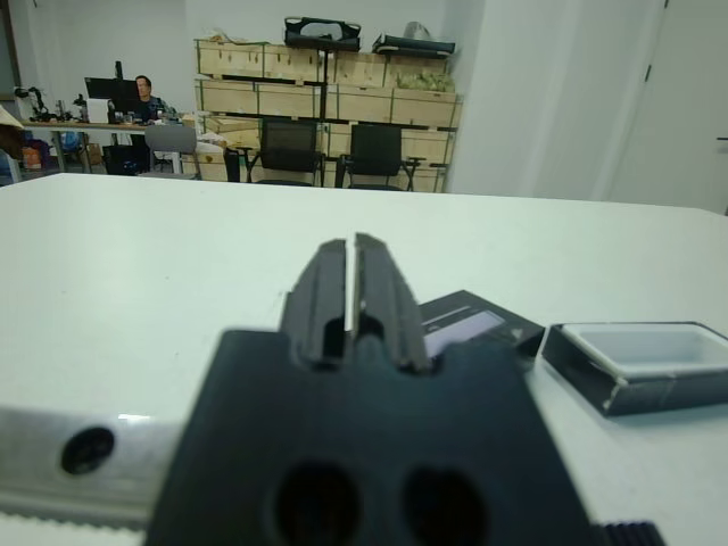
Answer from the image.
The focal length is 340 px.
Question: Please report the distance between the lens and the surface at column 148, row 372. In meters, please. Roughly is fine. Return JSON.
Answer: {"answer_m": 0.16}

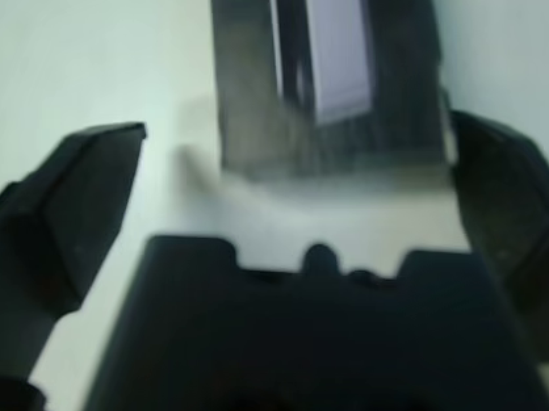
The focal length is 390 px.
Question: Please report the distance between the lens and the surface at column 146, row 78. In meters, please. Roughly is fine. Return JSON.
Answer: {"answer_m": 0.12}

